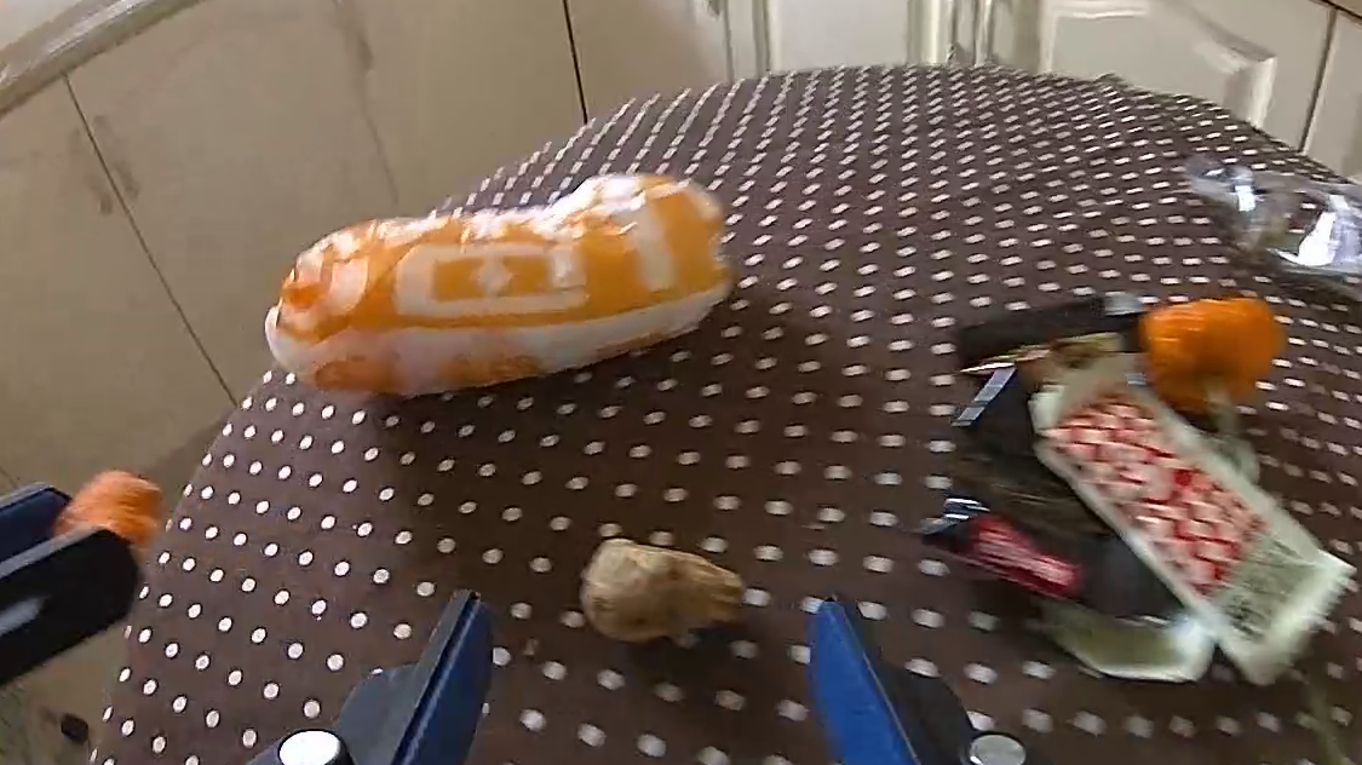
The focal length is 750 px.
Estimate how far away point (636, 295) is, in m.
0.182
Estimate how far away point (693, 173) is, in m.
0.279
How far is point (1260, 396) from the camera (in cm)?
16.6
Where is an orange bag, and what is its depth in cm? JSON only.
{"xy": [444, 302], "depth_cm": 17.1}
